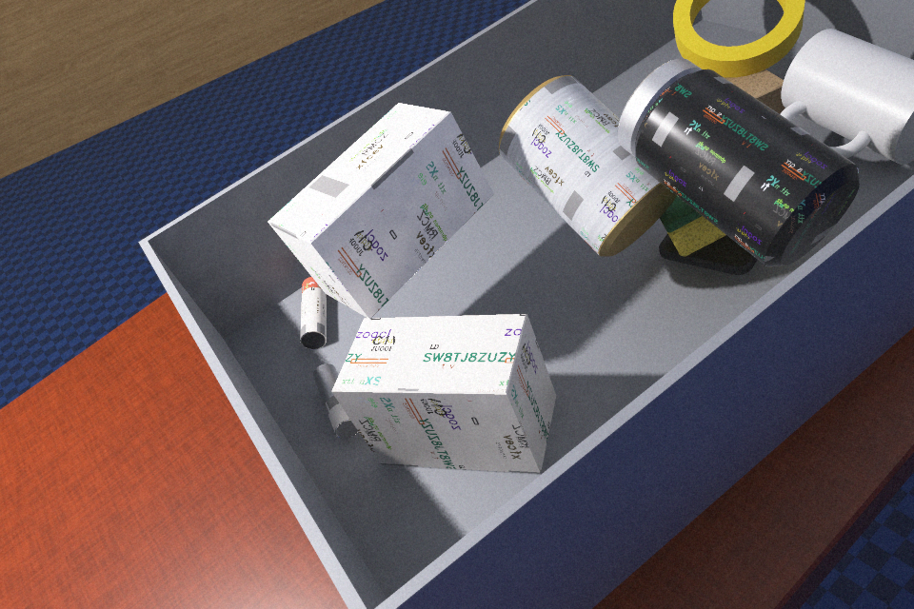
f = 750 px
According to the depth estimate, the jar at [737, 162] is forty centimetres from the camera.
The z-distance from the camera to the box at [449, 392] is forty-three centimetres.
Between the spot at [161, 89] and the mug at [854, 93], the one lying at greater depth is the spot at [161, 89].
